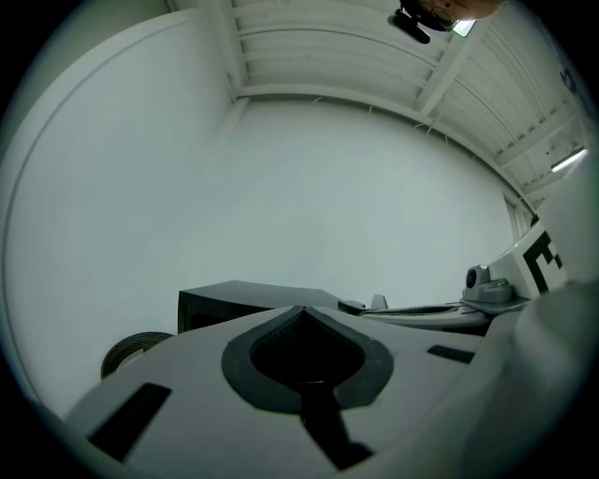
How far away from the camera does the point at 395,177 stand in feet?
3.168

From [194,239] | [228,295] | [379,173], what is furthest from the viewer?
[379,173]

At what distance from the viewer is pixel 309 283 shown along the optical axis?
794 millimetres

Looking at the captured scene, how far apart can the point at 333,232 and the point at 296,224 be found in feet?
0.778

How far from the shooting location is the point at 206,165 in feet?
2.957

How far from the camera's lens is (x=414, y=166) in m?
1.009

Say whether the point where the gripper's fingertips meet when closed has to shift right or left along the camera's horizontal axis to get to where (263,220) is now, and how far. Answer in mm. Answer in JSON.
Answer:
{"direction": "left", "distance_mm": 242}

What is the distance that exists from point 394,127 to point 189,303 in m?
2.031

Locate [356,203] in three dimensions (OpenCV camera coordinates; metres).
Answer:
(0.372, -0.240, 0.903)

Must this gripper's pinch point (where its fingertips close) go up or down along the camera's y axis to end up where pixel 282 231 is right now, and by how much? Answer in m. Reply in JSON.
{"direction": "up", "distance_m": 0.098}

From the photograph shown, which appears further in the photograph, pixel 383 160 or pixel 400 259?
pixel 383 160

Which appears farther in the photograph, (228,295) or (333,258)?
(333,258)

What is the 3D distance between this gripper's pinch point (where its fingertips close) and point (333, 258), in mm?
740

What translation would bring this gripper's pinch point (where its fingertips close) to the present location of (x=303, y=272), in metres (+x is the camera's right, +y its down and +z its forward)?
(0.008, 0.145, 0.699)

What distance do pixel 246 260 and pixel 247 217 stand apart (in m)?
0.270

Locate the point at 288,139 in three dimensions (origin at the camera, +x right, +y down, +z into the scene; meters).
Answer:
(-0.100, -0.809, 1.011)

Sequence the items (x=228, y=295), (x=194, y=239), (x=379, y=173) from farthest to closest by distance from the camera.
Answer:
(x=379, y=173) > (x=194, y=239) > (x=228, y=295)

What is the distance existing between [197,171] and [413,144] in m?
2.037

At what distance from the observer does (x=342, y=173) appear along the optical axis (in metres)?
0.956

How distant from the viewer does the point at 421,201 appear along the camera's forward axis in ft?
3.036

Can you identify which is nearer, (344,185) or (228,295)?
(228,295)

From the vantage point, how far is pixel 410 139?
110.2 centimetres

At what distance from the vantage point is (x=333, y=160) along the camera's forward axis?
0.981 metres

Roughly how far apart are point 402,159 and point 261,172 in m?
1.233

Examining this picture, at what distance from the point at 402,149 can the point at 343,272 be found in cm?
131.6

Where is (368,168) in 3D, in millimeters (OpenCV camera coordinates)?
(523, -546, 973)

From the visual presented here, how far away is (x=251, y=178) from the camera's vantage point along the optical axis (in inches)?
36.01
